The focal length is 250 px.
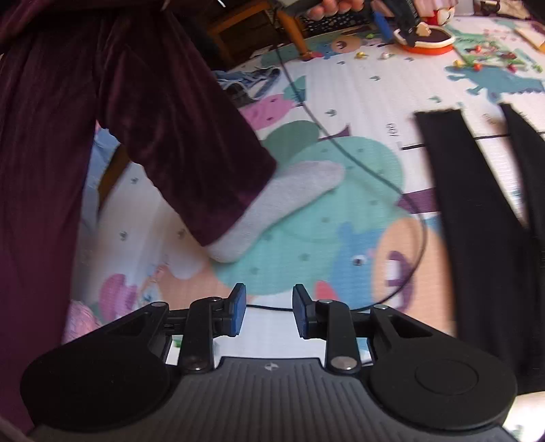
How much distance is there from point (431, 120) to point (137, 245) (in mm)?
677

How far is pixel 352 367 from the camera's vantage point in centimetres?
5.5

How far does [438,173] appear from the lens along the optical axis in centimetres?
30.4

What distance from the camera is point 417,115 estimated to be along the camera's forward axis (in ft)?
1.205

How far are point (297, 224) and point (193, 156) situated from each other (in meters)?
0.185

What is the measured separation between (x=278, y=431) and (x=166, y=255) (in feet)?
1.687

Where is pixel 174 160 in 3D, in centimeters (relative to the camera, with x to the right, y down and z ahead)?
(-11.2, -8.3, 27.8)

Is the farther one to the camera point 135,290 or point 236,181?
point 135,290

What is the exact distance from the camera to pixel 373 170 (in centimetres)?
36.7

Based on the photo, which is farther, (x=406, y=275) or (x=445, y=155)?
(x=445, y=155)

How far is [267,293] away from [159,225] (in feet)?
1.114

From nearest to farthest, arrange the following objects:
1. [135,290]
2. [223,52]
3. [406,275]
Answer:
[406,275] < [135,290] < [223,52]

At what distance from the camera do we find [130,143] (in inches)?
9.81

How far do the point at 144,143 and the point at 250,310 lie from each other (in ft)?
0.868

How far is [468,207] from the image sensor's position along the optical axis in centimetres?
26.4

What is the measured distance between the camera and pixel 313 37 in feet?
2.444

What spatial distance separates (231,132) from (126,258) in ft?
1.414

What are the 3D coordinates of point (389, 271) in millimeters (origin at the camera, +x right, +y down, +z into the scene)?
(149, 51, 288)

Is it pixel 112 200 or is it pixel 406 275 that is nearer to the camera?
pixel 406 275

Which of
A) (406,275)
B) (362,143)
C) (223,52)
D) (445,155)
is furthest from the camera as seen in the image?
(223,52)

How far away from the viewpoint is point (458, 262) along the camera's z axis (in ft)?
0.802

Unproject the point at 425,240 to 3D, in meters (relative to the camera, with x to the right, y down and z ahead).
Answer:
(0.200, 0.013, 0.281)

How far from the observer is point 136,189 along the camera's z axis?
0.657 metres
